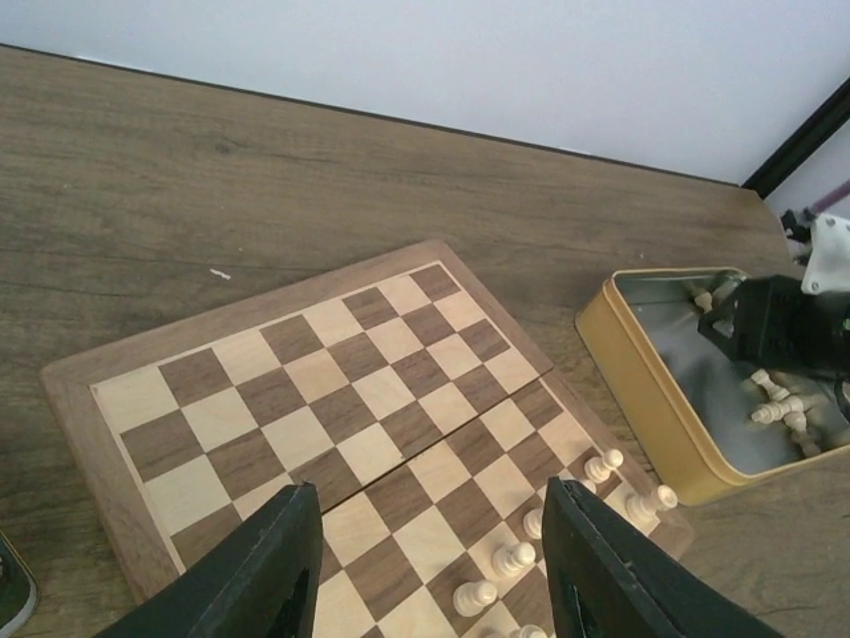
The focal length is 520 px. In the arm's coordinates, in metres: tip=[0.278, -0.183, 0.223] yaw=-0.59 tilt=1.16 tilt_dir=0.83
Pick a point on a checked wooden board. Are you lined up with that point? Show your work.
Checked wooden board: pixel (379, 382)
Spot straight below the gripper: below the image
Error right in the image ≈ 0.028 m
Error up in the image ≈ 0.149 m
Image right, in the arm's axes = (cos(yaw), sin(yaw)) = (cos(-0.59), sin(-0.59)) = (0.831, -0.556)
Image up, in the arm's axes = (-sin(yaw), cos(yaw)) = (0.556, 0.831)
Move = error right × image right + error up × image up = 0.028 × (0.831, -0.556) + 0.149 × (0.556, 0.831) = (0.106, 0.108) m
Goal = tip + move = (0.278, -0.183) + (0.106, 0.108) = (0.384, -0.075) m
Distance to move = √(0.106² + 0.108²) = 0.151 m
Lined up (within 0.02 m)? 0.151 ≥ 0.02, so no
